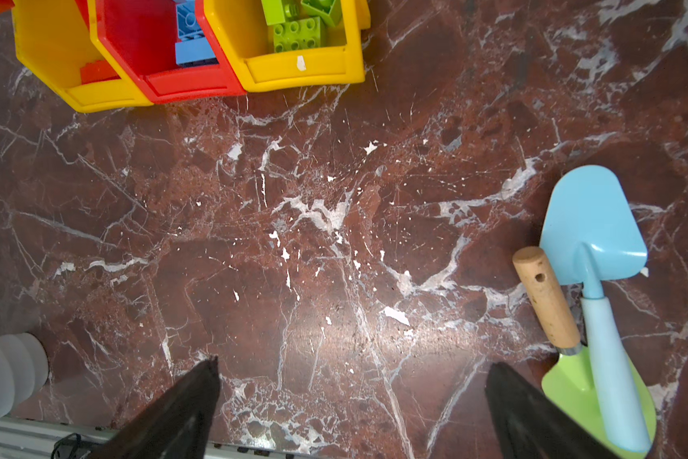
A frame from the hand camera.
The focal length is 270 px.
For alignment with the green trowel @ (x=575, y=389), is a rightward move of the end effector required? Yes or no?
Yes.
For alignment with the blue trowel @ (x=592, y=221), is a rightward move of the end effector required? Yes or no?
Yes.
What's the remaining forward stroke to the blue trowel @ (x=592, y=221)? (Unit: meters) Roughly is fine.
Roughly 0.12 m.
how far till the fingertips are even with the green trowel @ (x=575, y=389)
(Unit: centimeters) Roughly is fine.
Roughly 8 cm.
